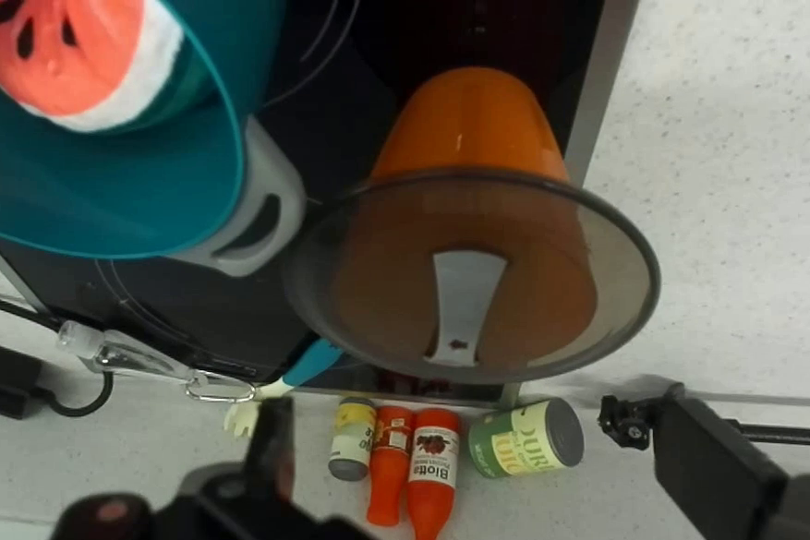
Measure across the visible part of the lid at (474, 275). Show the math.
True size: about 10.7 cm
Edge pixels: (284, 275), (658, 275)
Size in the image = 658 - 284 = 374 px
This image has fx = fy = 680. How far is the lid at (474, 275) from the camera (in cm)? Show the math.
Depth = focal length * true size / size in the image = 680 * 10.7 / 374 = 19.5 cm
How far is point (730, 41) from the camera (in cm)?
21.4
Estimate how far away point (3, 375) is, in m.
0.490
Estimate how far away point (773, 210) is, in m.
0.273
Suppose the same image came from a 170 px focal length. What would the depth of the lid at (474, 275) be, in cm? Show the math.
Depth = focal length * true size / size in the image = 170 * 10.7 / 374 = 4.9 cm
